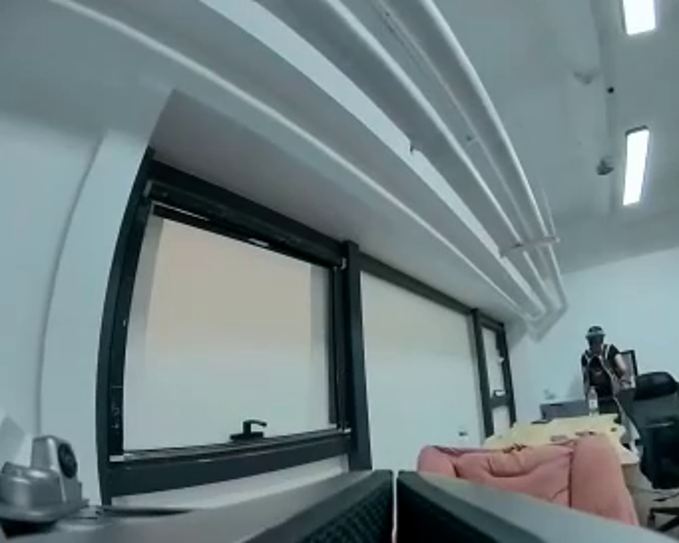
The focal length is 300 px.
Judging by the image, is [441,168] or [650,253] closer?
[441,168]

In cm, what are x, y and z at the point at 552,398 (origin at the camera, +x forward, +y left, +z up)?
(277.5, -251.1, -146.5)

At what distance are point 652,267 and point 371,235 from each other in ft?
12.78

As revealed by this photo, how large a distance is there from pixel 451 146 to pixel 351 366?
3.279 ft

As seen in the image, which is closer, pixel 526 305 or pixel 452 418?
pixel 452 418

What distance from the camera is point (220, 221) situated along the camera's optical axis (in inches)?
41.41

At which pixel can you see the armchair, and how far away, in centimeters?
(548, 472), 60.7 centimeters

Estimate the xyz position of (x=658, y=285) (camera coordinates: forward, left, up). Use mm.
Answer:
(2466, -3864, 16)

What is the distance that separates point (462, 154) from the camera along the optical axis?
1216 mm

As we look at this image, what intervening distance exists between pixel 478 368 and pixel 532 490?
6.263ft

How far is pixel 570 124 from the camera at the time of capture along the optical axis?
2.20 meters

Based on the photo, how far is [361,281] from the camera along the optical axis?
1.58 metres

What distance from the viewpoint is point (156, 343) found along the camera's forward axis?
2.682ft

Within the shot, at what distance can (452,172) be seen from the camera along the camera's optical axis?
1.29 meters

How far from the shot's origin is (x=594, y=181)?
2.75 m

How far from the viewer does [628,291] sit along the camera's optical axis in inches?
106.93

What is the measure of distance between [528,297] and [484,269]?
991mm

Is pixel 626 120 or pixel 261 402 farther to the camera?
pixel 626 120
